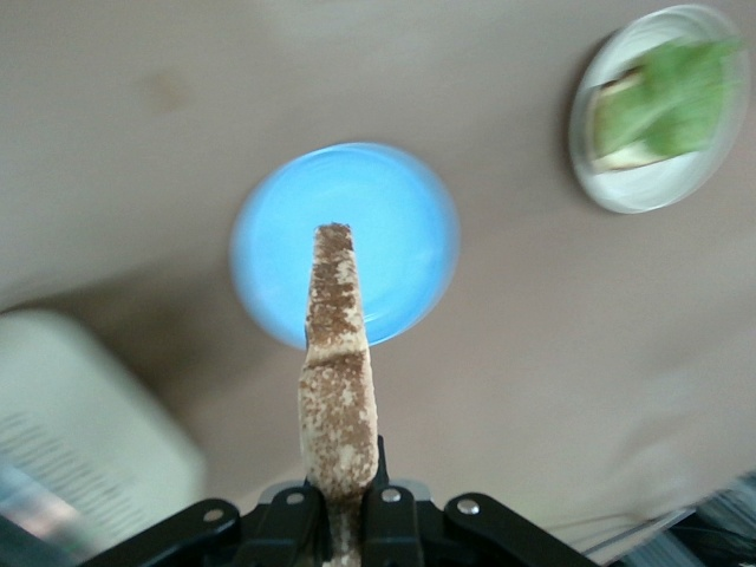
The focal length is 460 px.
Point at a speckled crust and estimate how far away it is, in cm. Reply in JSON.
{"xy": [337, 398], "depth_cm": 12.6}
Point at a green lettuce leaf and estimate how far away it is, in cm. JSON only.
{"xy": [667, 106], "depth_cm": 44.6}
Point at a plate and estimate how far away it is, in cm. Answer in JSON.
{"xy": [655, 186], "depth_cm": 52.1}
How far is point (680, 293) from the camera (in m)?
0.61
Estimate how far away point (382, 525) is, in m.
0.10
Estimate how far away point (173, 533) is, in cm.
10.1
